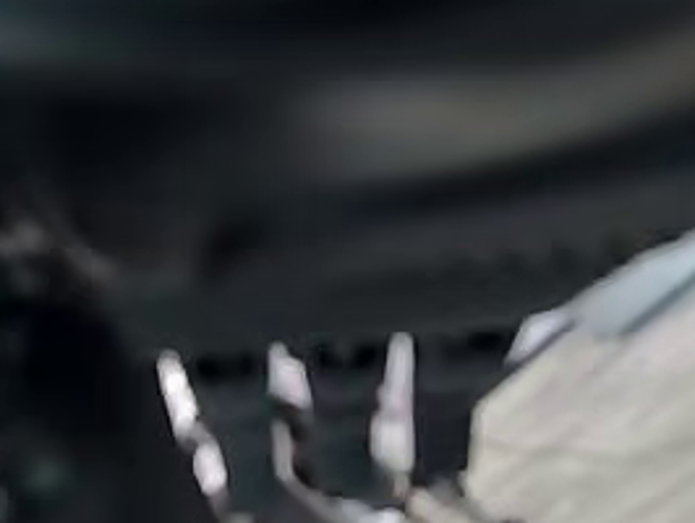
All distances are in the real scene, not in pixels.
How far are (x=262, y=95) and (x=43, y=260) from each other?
0.070ft

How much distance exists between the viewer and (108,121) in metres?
0.054

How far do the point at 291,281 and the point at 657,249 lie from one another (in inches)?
1.26

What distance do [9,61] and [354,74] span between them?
21mm

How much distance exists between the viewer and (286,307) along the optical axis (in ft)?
0.229

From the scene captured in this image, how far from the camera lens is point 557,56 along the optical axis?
5.5 centimetres

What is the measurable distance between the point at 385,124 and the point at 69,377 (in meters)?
0.030

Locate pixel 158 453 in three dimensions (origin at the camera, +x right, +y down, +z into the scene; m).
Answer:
(-0.016, 0.016, 0.063)

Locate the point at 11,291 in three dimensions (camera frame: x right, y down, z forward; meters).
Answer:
(-0.025, 0.002, 0.059)

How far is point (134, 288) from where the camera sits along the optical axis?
64mm

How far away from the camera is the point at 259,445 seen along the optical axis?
0.129m

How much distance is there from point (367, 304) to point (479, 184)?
17mm

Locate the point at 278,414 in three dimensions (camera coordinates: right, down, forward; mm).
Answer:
(-12, 26, 132)

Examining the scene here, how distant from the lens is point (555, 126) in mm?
58

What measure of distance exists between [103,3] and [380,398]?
0.280 ft

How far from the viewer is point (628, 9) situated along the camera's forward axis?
53 millimetres

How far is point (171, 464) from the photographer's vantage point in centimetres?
6.4

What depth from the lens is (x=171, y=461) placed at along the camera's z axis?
0.064m
